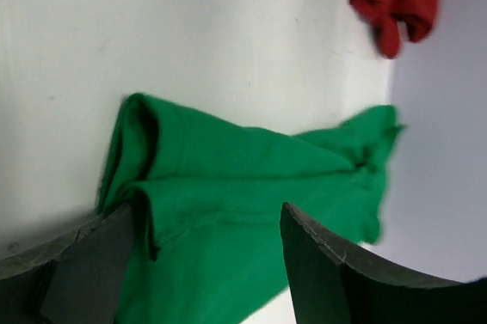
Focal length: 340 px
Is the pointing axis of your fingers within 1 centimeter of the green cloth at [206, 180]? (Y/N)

N

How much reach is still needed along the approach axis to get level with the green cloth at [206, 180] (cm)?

Approximately 3.3 centimeters

